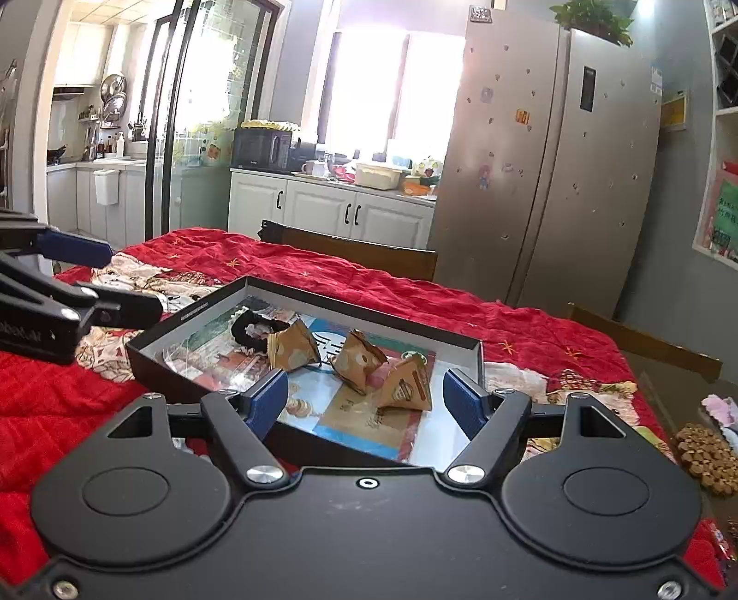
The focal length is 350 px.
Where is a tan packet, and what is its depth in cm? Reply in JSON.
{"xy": [360, 357], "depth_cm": 32.0}
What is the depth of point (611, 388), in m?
0.37
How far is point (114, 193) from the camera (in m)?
2.21
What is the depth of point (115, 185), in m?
2.18
